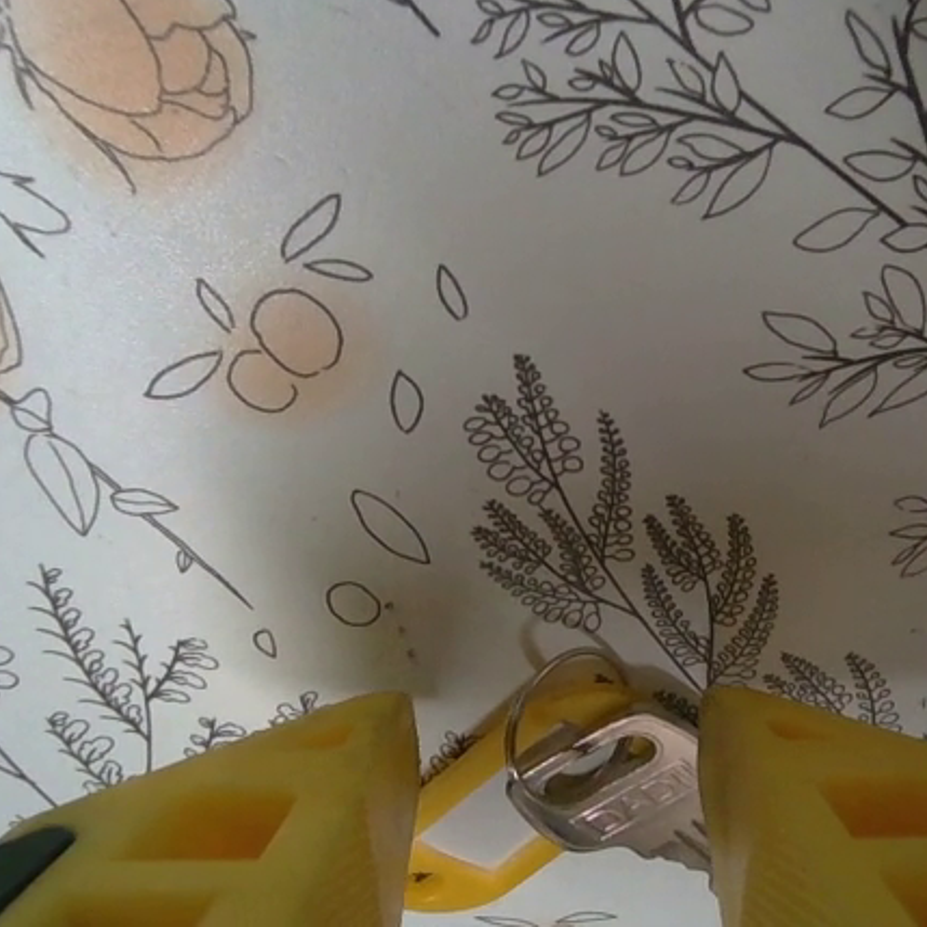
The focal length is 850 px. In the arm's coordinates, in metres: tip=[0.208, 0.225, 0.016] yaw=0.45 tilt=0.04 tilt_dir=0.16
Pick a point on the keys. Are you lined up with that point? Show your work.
Keys: pixel (612, 794)
Where the gripper would land: (556, 686)
Gap right in the image ≈ 0.007 m
Gap up in the image ≈ -0.019 m
Image right, in the arm's axes = (cos(yaw), sin(yaw)) = (cos(0.45), sin(0.45)) = (0.900, 0.435)
Image up, in the arm's axes = (-sin(yaw), cos(yaw)) = (-0.435, 0.900)
Move = gap right × image right + gap up × image up = 0.007 × (0.900, 0.435) + (-0.019) × (-0.435, 0.900) = (0.015, -0.014) m
New position = tip + move = (0.208, 0.225) + (0.015, -0.014) = (0.223, 0.211) m
Length of the move = √(0.015² + (-0.014)²) = 0.021 m
Lined up (within 0.02 m)? 0.021 ≥ 0.02, so no
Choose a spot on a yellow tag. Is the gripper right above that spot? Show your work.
Yellow tag: pixel (480, 850)
Where the gripper would land: (556, 686)
Gap right in the image ≈ -0.010 m
Gap up in the image ≈ -0.031 m
Image right, in the arm's axes = (cos(yaw), sin(yaw)) = (cos(0.45), sin(0.45)) = (0.900, 0.435)
Image up, in the arm's axes = (-sin(yaw), cos(yaw)) = (-0.435, 0.900)
Move = gap right × image right + gap up × image up = -0.010 × (0.900, 0.435) + (-0.031) × (-0.435, 0.900) = (0.004, -0.032) m
New position = tip + move = (0.208, 0.225) + (0.004, -0.032) = (0.212, 0.193) m
Length of the move = √(0.004² + (-0.032)²) = 0.032 m
Lined up (within 0.02 m)? 0.032 ≥ 0.02, so no
